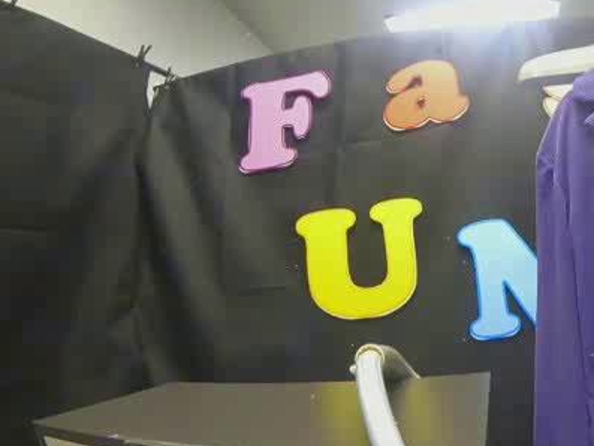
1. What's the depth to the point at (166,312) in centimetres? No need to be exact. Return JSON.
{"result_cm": 125}
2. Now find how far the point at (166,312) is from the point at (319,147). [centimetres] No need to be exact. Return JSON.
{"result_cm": 63}
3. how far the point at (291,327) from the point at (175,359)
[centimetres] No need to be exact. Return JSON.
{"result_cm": 33}
